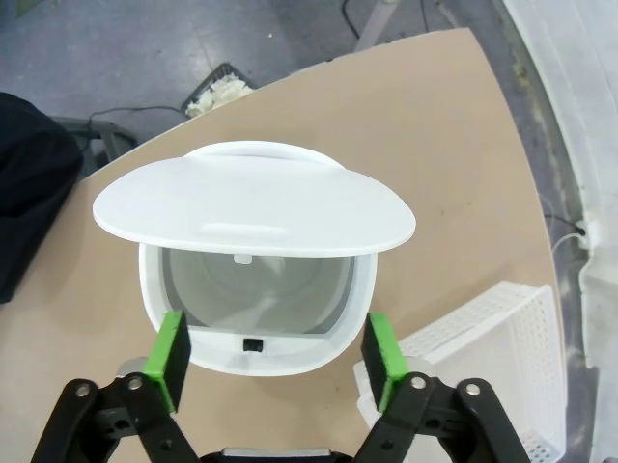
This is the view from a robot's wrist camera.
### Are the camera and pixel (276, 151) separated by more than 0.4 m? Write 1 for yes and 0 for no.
0

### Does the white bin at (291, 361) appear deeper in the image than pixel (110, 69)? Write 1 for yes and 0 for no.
0

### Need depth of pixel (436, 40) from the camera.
31 cm

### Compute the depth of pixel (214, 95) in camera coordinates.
107 cm

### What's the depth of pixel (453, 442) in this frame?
9 cm

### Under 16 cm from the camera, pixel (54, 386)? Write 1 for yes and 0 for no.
0

